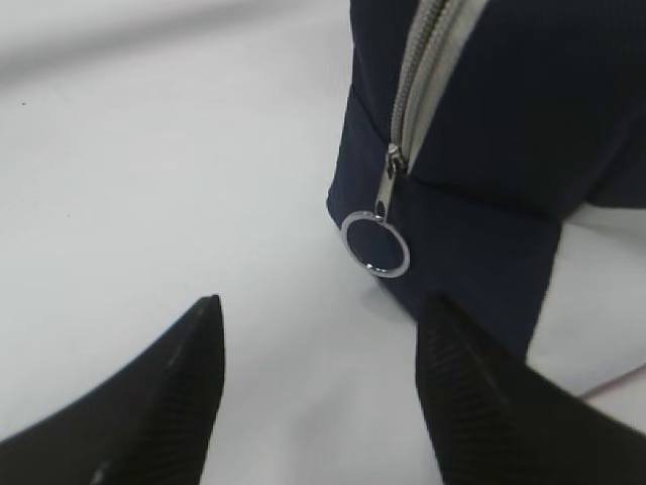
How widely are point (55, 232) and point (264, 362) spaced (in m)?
0.153

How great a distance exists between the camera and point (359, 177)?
0.211m

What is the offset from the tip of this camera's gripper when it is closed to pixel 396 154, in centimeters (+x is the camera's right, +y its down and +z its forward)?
(2.6, -5.0, 5.2)

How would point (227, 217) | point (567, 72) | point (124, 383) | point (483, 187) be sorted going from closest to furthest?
point (124, 383)
point (567, 72)
point (483, 187)
point (227, 217)

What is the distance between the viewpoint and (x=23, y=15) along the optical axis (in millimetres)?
511

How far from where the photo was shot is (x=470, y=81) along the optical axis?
0.417ft

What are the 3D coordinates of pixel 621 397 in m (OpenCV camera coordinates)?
(0.124, 0.073, 0.209)

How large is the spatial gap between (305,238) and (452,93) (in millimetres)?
160

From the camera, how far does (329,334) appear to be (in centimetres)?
23.3

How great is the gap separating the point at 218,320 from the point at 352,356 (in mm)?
127

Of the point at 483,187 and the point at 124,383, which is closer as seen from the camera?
the point at 124,383

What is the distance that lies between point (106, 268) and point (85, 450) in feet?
0.724

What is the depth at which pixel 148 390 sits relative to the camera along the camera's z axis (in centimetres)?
7.8

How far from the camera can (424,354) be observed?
0.112 metres

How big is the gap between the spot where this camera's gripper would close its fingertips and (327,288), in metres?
0.131

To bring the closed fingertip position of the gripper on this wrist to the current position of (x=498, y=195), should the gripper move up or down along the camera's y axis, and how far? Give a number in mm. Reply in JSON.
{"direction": "up", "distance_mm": 34}

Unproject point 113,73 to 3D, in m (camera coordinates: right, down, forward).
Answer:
(-0.178, -0.127, 0.420)

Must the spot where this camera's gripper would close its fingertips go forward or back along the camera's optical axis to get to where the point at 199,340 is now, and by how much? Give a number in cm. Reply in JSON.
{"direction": "back", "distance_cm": 2.6}

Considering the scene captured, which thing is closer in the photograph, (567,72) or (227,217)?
(567,72)

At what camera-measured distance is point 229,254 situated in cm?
27.1

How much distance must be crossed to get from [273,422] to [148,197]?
0.167 meters

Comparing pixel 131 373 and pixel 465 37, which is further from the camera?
pixel 465 37

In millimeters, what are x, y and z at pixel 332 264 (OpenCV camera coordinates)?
(4, 21, 265)

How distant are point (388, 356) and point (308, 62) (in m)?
0.290

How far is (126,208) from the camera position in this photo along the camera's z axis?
0.299 metres

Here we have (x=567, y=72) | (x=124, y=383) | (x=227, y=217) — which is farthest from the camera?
(x=227, y=217)

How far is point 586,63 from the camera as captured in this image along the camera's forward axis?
0.110m
